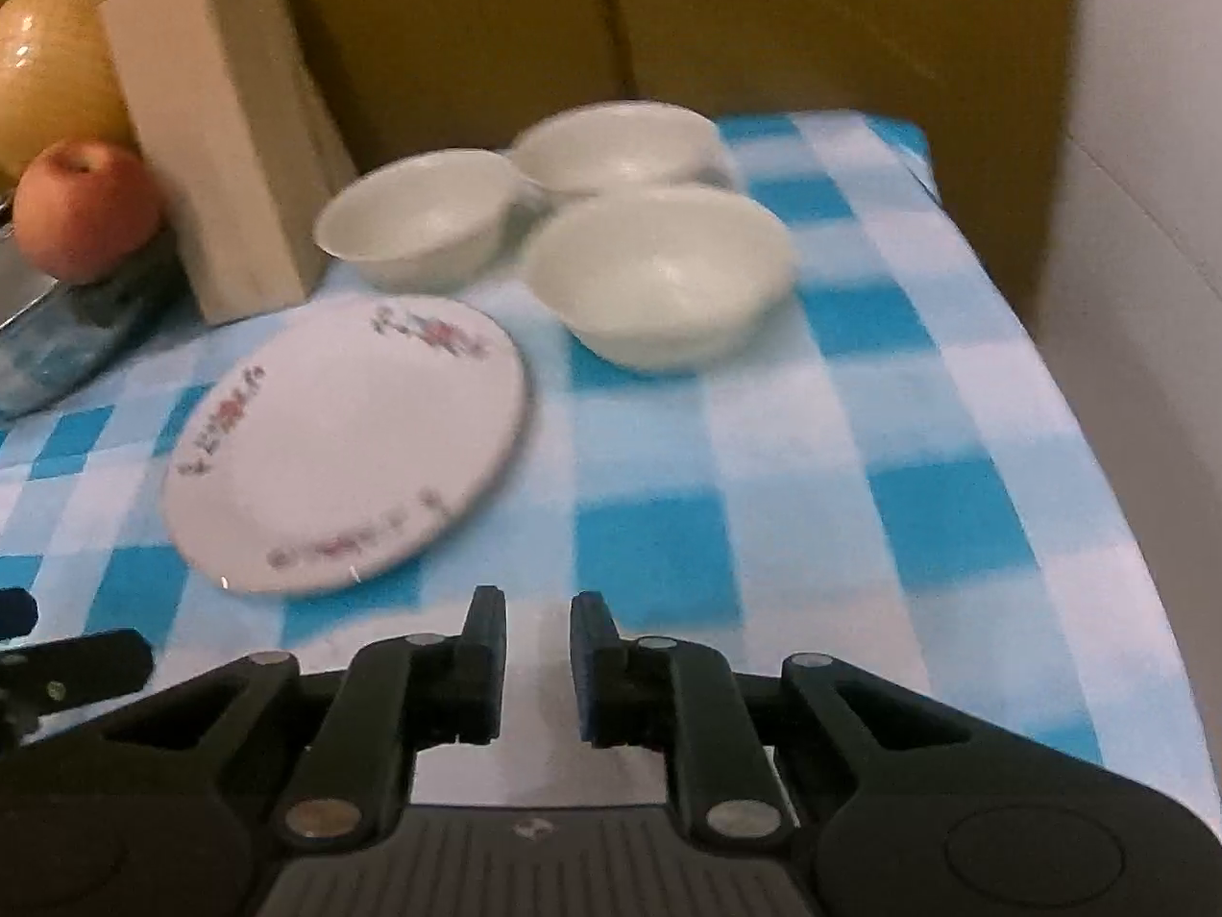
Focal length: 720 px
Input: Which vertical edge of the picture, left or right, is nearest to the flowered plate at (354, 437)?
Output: Left.
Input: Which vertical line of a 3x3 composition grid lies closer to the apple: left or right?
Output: Left.
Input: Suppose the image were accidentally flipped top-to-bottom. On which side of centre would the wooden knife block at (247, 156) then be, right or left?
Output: Left.
